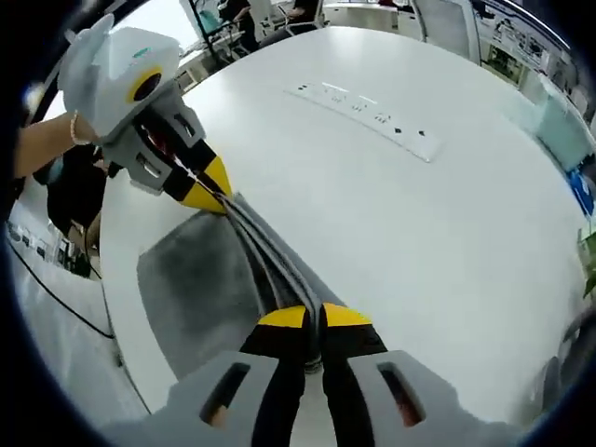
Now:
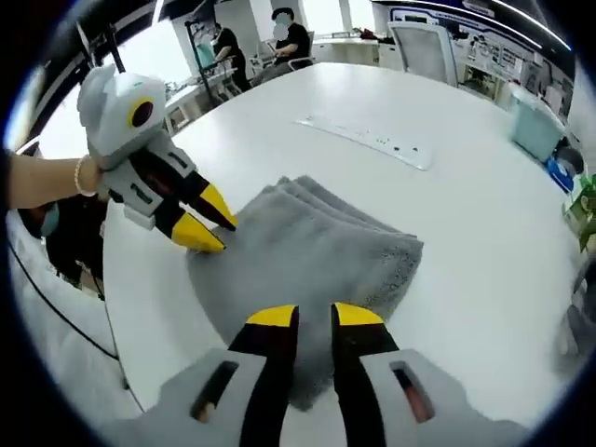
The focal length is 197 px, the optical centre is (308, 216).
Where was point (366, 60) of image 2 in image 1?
[384, 25]
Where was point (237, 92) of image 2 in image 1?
[245, 54]
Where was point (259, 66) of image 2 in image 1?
[270, 28]
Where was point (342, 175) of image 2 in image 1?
[325, 162]
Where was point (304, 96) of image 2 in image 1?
[303, 61]
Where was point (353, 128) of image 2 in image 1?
[350, 102]
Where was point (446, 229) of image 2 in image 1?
[440, 246]
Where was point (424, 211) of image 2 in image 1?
[417, 219]
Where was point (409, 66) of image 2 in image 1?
[428, 36]
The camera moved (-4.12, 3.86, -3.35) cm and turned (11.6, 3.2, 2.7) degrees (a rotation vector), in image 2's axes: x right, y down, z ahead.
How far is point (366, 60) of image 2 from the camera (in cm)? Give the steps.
Match in image 1: (384, 25)
Lens distortion: too large to triangulate
Depth by eye ~ 242.4 cm
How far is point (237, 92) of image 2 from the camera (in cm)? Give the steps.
Match in image 1: (245, 54)
Lens distortion: too large to triangulate
Depth by eye ~ 198.6 cm
